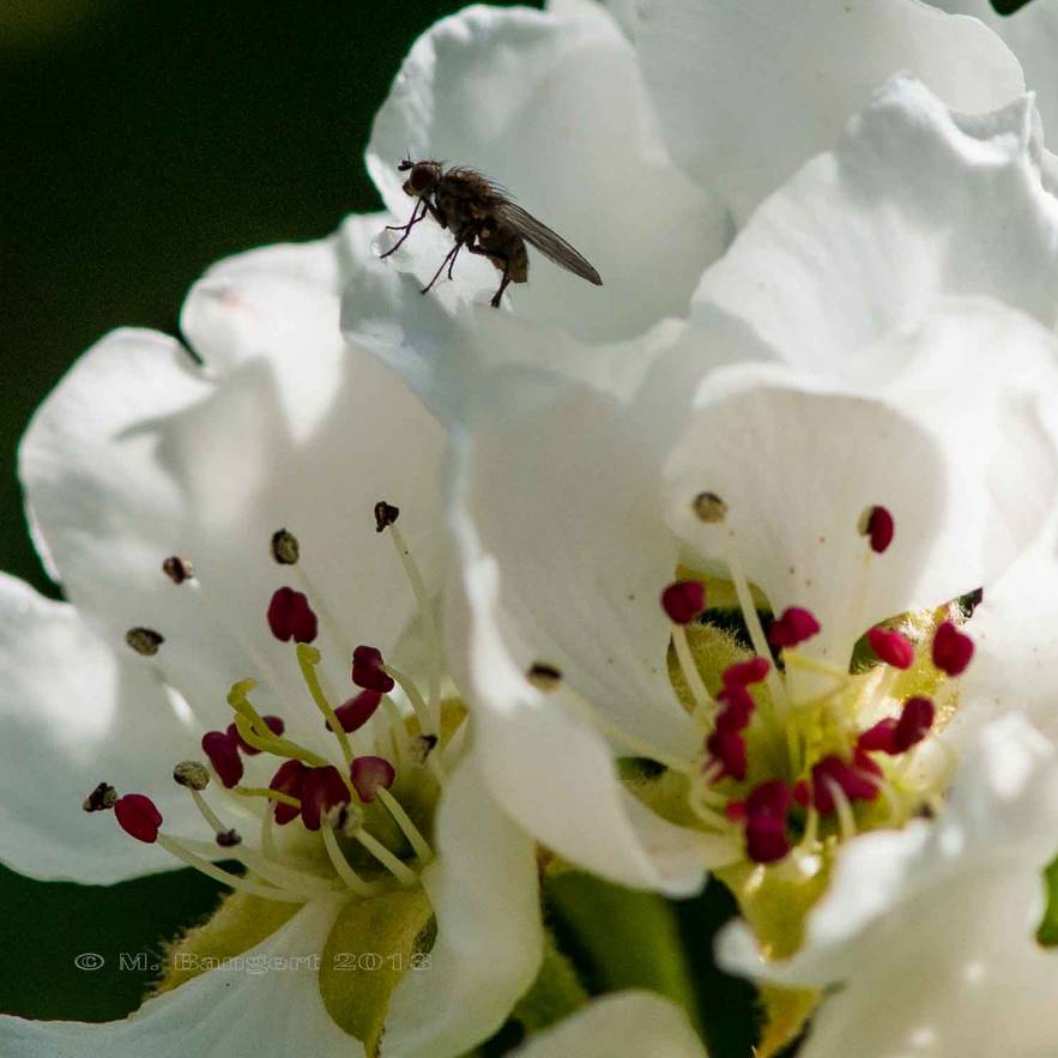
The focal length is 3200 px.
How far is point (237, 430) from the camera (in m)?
0.087
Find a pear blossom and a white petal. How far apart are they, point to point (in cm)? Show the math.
Pear blossom: at (733, 109), depth ≈ 8.0 cm
White petal: at (235, 478), depth ≈ 8.7 cm
Offset across the image ≈ 1.6 cm
Depth offset = 8.7 − 8.0 = 0.7 cm
Distance = √(offset across the image² + depth offset²) = √(1.6² + 0.7²) = 1.7 cm
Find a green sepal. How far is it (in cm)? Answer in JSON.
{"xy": [372, 959], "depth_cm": 8.2}
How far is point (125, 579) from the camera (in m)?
0.088
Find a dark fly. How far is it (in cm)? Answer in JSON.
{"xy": [482, 223], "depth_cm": 8.0}
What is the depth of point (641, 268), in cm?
8.4
